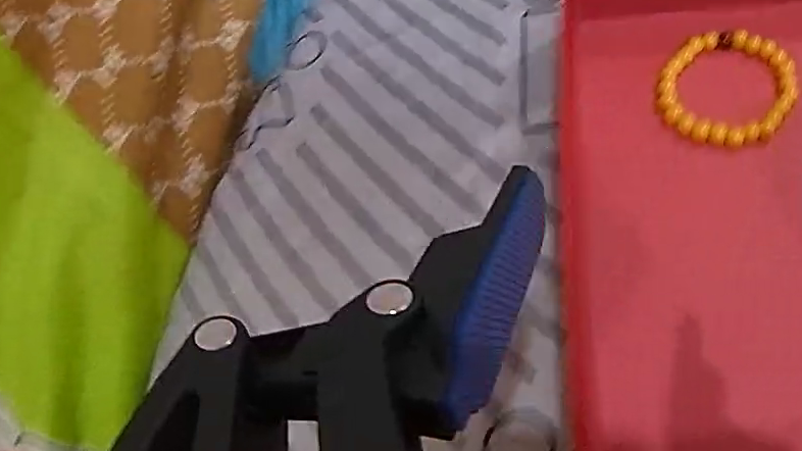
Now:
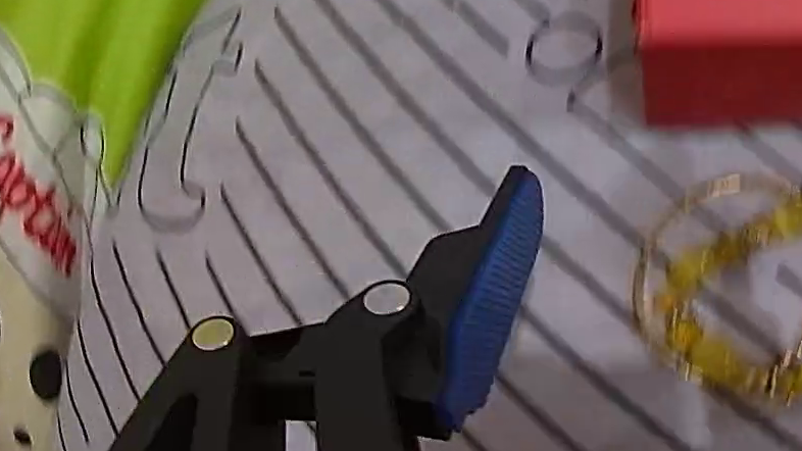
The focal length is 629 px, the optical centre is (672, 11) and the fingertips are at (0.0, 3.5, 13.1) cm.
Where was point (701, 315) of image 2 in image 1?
out of view
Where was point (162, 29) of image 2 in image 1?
[128, 373]
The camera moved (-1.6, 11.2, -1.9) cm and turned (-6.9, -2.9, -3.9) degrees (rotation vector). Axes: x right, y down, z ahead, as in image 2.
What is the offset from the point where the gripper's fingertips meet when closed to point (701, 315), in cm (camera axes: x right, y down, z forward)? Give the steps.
Same point in image 1: out of view, so can't triangulate
Depth by eye ≈ 15.8 cm
Right of the camera ≈ 0.8 cm
Down from the camera ≈ 8.3 cm
From the fingertips = (right, down, depth) - fingertips = (0.8, 8.3, 15.8) - (0.0, 3.5, 13.1) = (0.8, 4.8, 2.7) cm
Between the fingers? no
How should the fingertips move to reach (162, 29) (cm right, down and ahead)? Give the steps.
Same point in image 1: (128, 373)
Lens distortion: too large to triangulate
Depth by eye ≈ 20.1 cm
Right of the camera ≈ -21.6 cm
Down from the camera ≈ 0.7 cm
From the fingertips = (right, down, depth) - fingertips = (-21.6, 0.7, 20.1) - (0.0, 3.5, 13.1) = (-21.6, -2.8, 7.0) cm
Between the fingers? no
